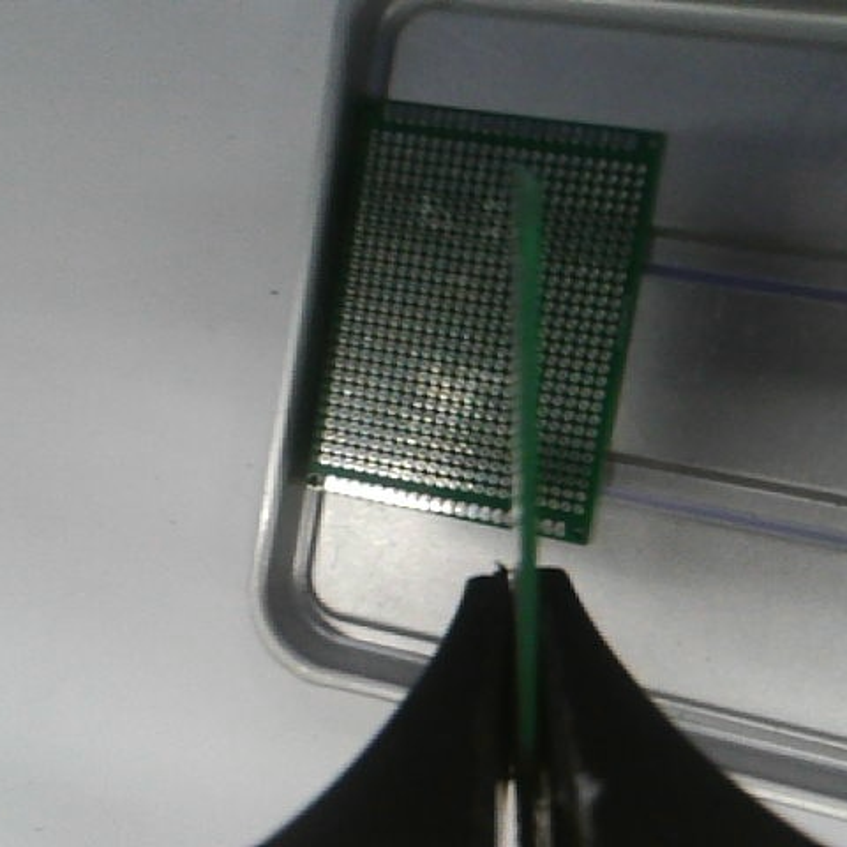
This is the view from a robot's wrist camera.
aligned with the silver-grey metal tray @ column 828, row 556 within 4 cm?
no

